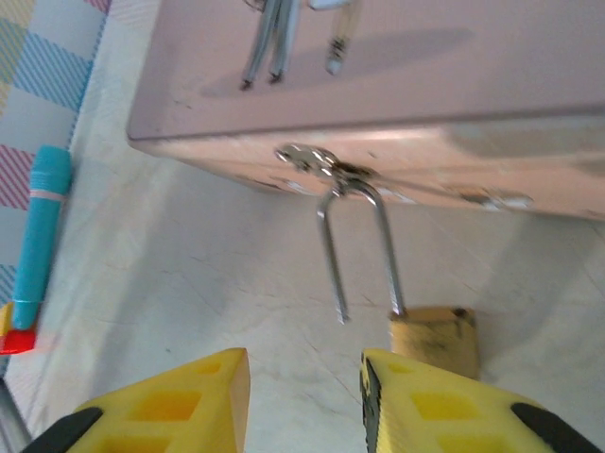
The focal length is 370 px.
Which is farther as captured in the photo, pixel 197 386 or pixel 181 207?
pixel 181 207

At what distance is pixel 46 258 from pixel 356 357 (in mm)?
461

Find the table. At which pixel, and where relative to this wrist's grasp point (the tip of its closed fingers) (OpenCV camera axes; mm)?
[190, 283], offset (-81, 6, 180)

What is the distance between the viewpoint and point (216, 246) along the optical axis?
26.2 cm

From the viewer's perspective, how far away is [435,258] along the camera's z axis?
160 millimetres

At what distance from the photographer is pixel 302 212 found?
0.216 meters

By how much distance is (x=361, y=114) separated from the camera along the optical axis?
9.3 centimetres

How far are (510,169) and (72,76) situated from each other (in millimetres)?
696

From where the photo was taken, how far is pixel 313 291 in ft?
0.653

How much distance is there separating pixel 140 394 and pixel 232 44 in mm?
125

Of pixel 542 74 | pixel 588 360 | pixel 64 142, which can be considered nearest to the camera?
pixel 542 74

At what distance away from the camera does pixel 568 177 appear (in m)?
0.088

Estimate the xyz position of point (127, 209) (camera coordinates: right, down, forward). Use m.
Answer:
(-0.170, -0.018, 0.369)

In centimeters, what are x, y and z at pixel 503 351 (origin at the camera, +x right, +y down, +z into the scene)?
(7.6, 4.6, 13.6)

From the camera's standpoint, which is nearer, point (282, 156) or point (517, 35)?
point (517, 35)

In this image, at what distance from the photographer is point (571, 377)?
122 millimetres

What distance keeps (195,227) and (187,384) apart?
0.725 feet

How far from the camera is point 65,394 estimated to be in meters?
0.375
